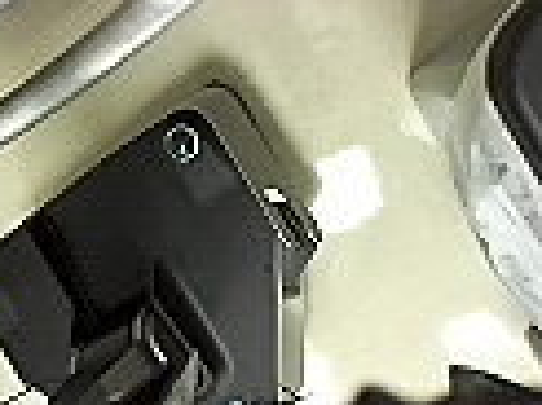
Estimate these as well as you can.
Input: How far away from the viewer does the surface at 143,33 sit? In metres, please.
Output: 0.230 metres
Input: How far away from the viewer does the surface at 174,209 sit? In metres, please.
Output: 0.624 metres
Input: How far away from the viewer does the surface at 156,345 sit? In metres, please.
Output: 0.590 metres
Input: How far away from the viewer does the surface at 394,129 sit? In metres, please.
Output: 0.799 metres
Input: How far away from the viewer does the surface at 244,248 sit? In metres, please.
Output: 0.605 metres
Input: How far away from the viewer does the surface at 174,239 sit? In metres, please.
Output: 0.634 metres
